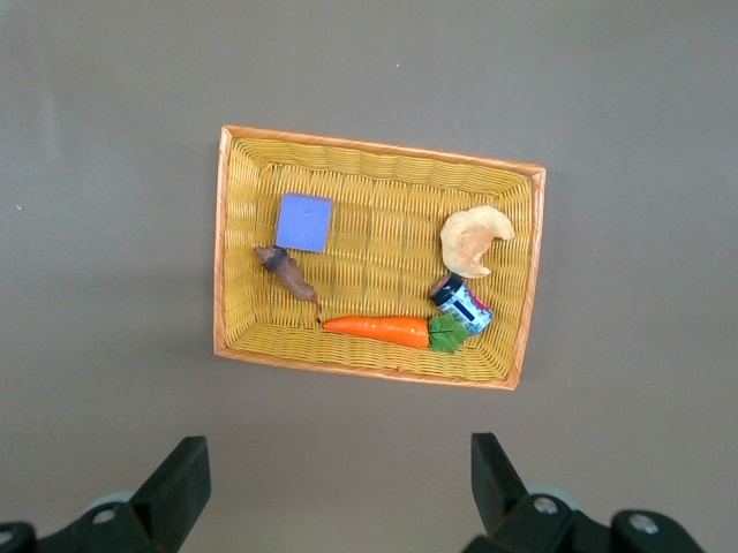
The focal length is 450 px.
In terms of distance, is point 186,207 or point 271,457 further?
point 271,457

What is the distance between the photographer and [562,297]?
0.611 metres

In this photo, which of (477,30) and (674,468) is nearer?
(477,30)

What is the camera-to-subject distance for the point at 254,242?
23.00 inches

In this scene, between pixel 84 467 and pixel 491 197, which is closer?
pixel 491 197

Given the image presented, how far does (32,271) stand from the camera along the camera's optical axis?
1.961 feet

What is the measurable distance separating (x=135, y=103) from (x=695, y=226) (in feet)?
2.503

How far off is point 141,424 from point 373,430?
328 millimetres

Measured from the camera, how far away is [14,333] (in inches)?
23.92

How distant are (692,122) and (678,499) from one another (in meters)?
0.537

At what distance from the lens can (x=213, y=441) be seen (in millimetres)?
629

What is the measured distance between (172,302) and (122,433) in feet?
0.675

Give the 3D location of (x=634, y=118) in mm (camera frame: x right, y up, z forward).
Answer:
(346, 211, 582)

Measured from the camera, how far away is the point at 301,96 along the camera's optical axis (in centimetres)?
57.4

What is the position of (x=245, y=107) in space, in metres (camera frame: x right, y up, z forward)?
(-0.164, 0.221, 0.575)

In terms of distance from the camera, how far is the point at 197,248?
597mm

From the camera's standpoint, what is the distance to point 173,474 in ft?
0.403
